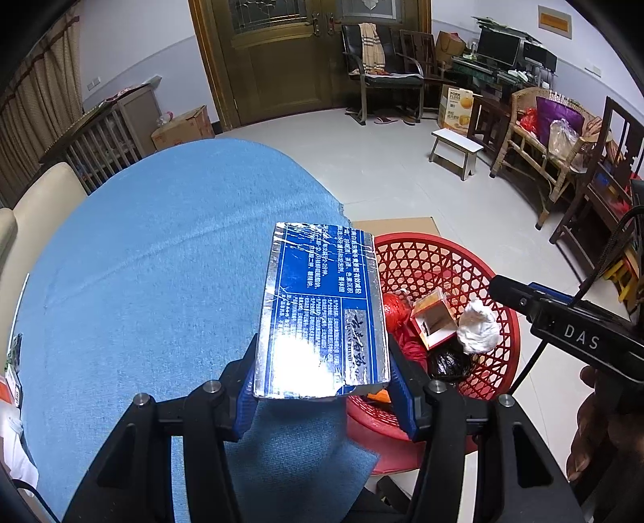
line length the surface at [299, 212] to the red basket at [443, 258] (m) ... 0.193
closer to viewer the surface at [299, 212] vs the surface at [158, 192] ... surface at [299, 212]
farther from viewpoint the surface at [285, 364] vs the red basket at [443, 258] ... red basket at [443, 258]
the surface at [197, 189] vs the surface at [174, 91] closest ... surface at [197, 189]
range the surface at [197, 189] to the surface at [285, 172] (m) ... 0.141
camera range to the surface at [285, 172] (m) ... 0.323
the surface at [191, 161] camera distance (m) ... 0.400
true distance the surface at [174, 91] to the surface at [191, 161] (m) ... 2.199
